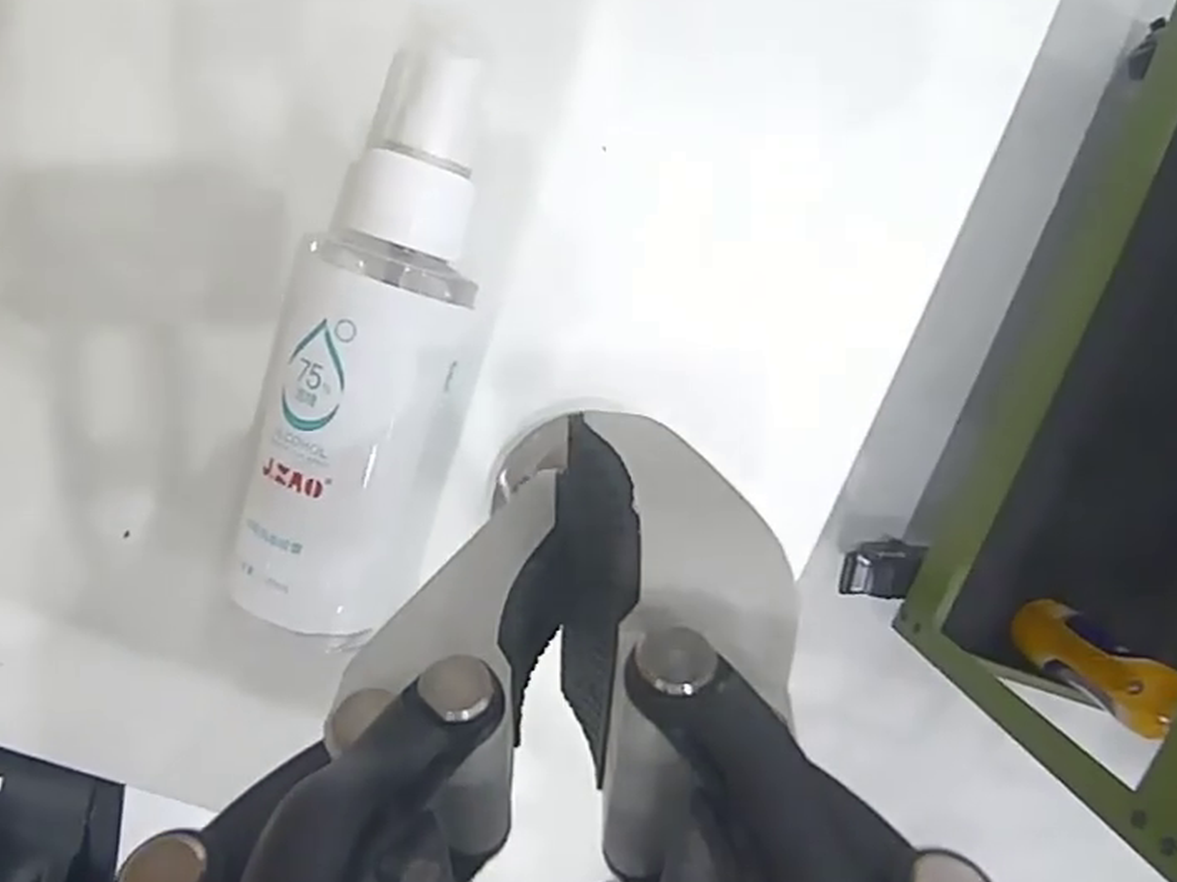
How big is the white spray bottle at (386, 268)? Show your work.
Actual size ≈ 14.4 cm
Opposite edges: (302, 633), (437, 49)
Size in the image = sqrt((437 - 302)^2 + (633 - 49)^2) = 599 px
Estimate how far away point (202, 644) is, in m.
0.227
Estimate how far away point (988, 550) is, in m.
0.766
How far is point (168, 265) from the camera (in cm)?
20.1
